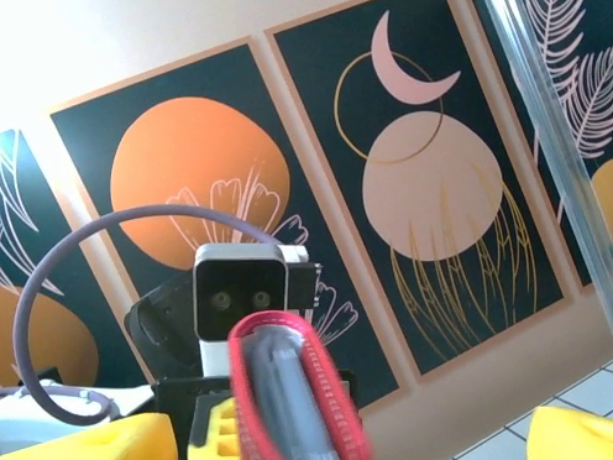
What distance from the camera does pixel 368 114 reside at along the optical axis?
806 millimetres

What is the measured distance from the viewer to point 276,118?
2.559 ft

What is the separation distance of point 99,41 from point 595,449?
0.81 metres

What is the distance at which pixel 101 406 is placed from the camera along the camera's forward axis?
0.40 meters

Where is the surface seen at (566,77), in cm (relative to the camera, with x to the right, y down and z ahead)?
(43.1, -25.3, 79.0)

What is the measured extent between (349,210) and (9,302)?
51.5 centimetres

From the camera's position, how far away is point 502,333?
83.4 cm

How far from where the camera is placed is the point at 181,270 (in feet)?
2.45

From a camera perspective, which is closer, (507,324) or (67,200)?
(67,200)

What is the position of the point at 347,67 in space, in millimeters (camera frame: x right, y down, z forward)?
(68, -263, 802)

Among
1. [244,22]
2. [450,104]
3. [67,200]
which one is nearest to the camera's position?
[67,200]

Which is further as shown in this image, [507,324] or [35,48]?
[507,324]

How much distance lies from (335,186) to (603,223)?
48.9 centimetres

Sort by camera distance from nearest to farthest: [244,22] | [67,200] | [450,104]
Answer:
[67,200] → [244,22] → [450,104]

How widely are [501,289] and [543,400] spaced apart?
0.20m

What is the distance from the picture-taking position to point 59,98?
2.390 feet

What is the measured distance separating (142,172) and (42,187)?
13.8 cm

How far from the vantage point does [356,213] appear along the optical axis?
31.46 inches

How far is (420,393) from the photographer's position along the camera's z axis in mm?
803

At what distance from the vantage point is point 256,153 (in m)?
0.77

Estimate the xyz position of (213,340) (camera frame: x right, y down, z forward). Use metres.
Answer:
(-0.043, 0.052, 0.229)

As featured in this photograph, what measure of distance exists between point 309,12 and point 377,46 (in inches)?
4.76

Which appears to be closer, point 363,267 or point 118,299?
point 118,299
